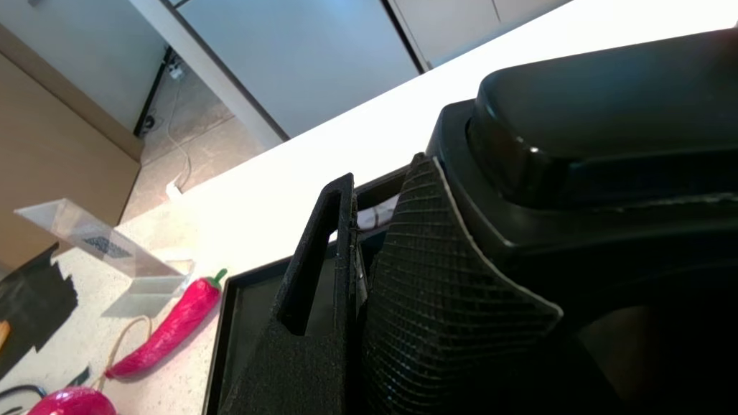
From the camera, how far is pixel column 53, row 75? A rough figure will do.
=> 9 feet
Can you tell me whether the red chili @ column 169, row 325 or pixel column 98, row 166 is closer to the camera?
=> the red chili @ column 169, row 325
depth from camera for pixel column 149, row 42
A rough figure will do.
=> 13 feet
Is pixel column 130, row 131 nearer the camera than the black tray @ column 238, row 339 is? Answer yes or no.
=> no
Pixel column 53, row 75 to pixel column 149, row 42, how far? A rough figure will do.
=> 4 feet
